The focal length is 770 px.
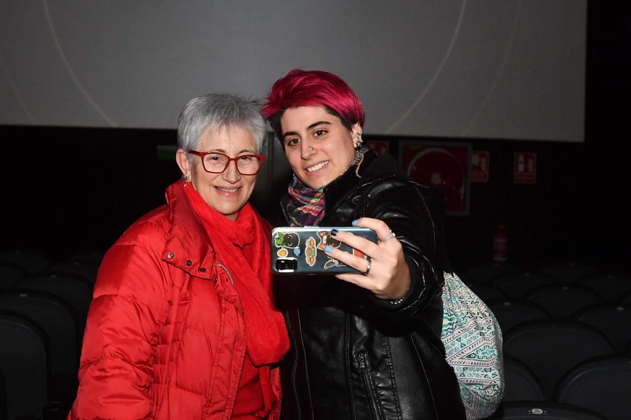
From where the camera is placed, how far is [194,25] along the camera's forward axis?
7.04m

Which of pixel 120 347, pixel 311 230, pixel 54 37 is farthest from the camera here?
pixel 54 37

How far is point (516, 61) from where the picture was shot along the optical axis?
23.6 ft

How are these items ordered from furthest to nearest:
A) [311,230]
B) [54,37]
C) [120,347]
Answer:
[54,37], [120,347], [311,230]

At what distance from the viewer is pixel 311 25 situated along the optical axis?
23.2ft

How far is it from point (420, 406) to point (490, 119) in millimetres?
6083

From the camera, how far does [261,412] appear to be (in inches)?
71.0

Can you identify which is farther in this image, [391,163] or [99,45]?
[99,45]

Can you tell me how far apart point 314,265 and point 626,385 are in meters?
1.88

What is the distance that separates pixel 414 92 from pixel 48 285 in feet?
12.6

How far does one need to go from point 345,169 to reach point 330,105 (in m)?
0.14

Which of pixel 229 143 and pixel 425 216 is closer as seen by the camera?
pixel 425 216

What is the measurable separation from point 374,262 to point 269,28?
6145mm

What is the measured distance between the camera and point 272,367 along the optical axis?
1774 mm

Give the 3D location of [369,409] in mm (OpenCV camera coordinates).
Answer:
(103, 378, 1507)

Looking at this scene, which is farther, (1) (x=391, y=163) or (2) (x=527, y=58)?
(2) (x=527, y=58)

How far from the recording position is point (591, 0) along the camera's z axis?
33.8ft

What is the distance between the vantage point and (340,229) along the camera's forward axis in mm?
1194

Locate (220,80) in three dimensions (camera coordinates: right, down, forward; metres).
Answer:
(-0.89, -1.21, 7.13)

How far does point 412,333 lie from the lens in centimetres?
151

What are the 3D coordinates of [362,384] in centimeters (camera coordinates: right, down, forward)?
(9, 33, 150)

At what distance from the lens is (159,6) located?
7.01m

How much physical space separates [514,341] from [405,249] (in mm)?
2206
